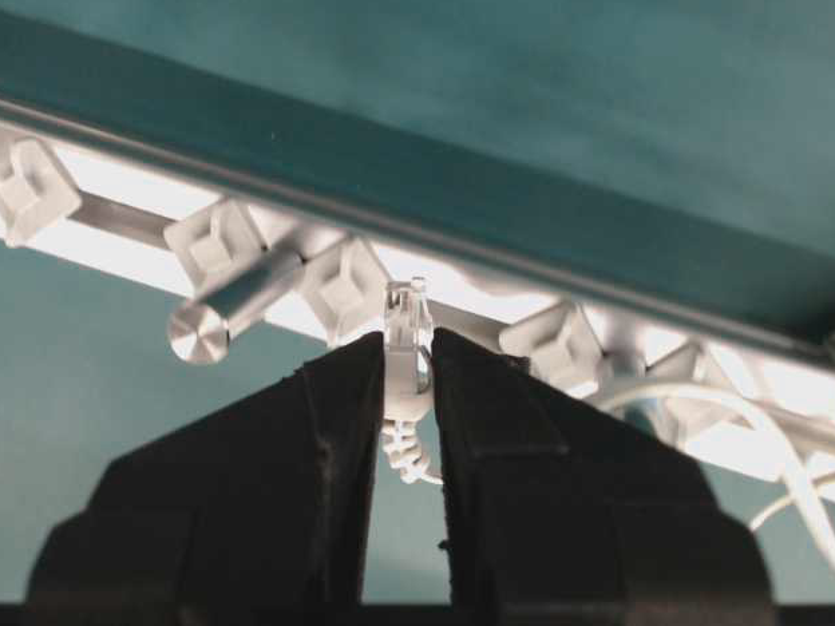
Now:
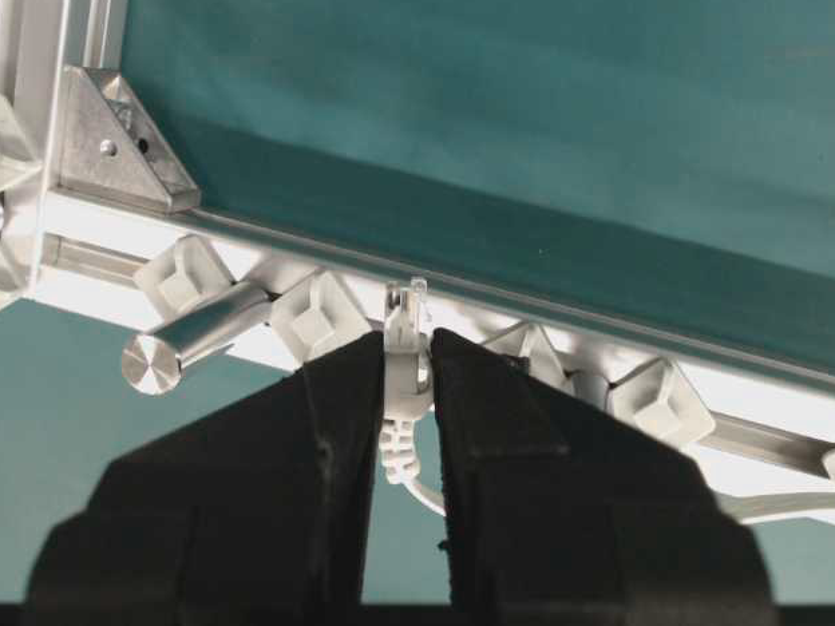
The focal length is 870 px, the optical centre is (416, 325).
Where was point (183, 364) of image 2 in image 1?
moved
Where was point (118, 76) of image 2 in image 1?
out of view
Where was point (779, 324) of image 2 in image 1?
[495, 214]
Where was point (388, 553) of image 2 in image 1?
[141, 428]
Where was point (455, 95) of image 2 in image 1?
out of view
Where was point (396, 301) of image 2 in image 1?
moved
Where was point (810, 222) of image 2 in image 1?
[522, 114]
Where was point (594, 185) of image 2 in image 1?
[321, 69]
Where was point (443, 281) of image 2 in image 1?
[168, 157]
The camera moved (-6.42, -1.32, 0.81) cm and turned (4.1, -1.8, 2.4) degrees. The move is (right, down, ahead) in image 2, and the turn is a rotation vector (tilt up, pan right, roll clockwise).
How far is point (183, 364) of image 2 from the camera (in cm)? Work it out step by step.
In image 1: it moved, so can't triangulate
Depth ≈ 16.1 cm
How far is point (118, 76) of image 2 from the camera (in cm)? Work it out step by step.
In image 1: out of view, so can't triangulate
Depth ≈ 22.5 cm
